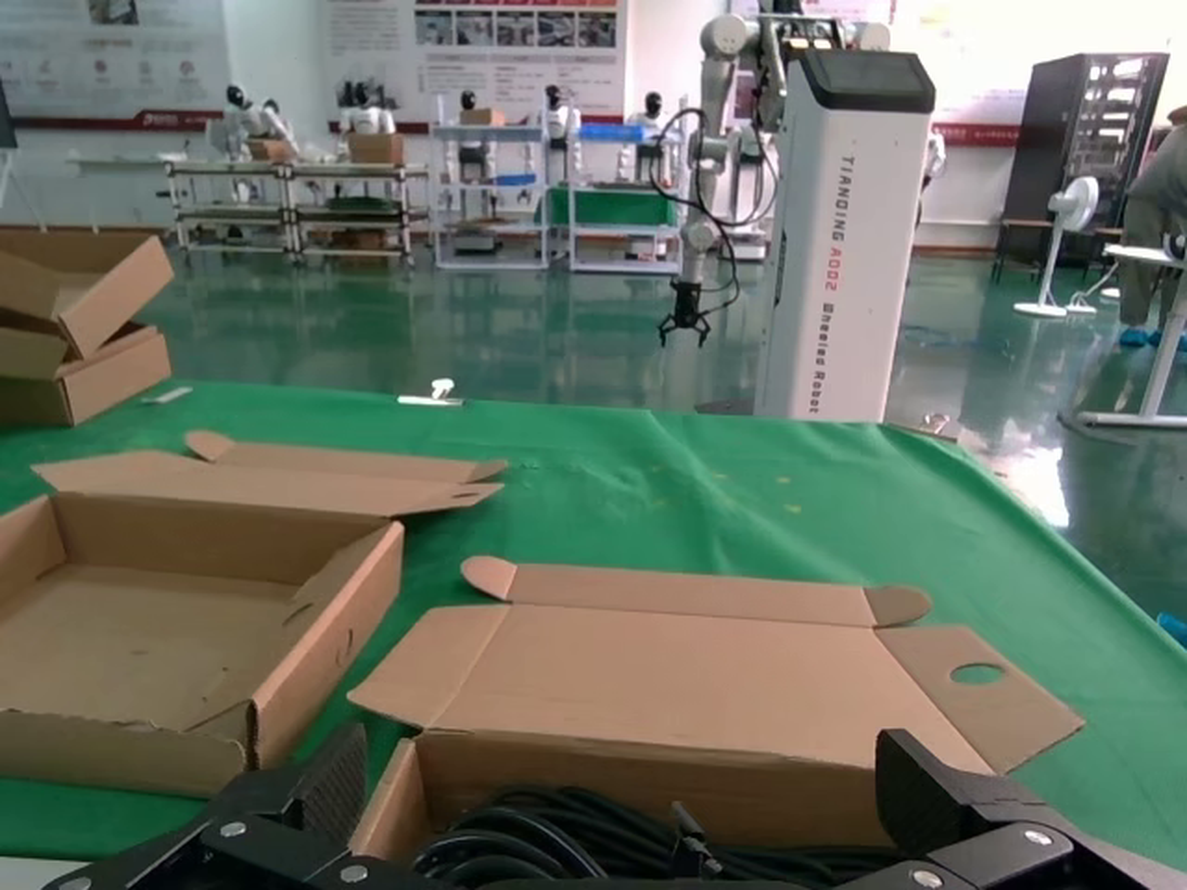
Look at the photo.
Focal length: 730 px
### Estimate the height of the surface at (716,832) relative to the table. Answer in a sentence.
Relative to the table, the height of the surface at (716,832) is 1.6 cm.

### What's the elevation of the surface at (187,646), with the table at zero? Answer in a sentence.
Measured up from the table, the surface at (187,646) is at 0.0 cm.

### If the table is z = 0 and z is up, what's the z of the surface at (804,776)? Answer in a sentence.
The surface at (804,776) is 4.2 cm above the table.

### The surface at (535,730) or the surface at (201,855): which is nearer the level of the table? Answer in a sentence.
The one that's lower is the surface at (535,730).

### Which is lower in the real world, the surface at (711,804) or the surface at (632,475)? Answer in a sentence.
The one that's lower is the surface at (632,475).

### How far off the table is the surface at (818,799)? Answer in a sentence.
The surface at (818,799) is 3.3 cm above the table.

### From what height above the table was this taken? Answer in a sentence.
The lens's height over the table is 26.5 cm.

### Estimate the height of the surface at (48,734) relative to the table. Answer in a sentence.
The surface at (48,734) is 3.5 cm above the table.

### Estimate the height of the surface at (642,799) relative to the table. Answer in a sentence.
Measured up from the table, the surface at (642,799) is at 2.6 cm.

